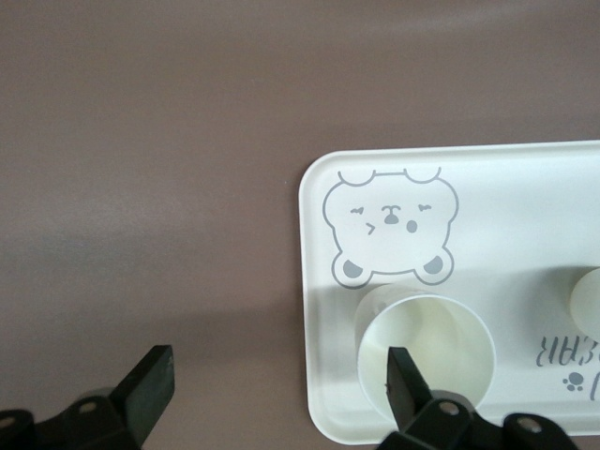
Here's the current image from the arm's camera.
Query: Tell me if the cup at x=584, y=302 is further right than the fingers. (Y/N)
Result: Y
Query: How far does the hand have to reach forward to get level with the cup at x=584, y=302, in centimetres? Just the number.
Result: 10.1
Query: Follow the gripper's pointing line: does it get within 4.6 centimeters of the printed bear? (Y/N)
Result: N
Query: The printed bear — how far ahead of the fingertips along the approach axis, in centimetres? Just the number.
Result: 12.1
